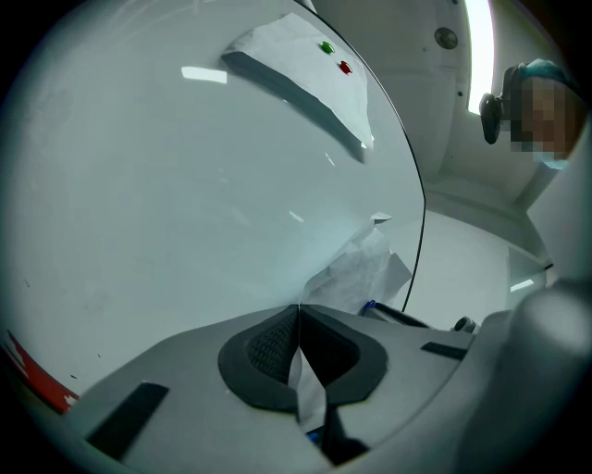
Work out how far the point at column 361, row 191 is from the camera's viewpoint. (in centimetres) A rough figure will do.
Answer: I'd estimate 16 centimetres.
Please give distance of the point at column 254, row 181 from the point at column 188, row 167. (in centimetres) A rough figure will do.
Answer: Estimated: 4 centimetres.
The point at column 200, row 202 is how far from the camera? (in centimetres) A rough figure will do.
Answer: I'd estimate 7 centimetres.
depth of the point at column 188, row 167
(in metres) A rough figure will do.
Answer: Its depth is about 0.06 metres.
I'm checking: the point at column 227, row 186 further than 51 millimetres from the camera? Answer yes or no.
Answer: yes
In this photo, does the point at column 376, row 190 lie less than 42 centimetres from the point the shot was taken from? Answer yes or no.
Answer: yes
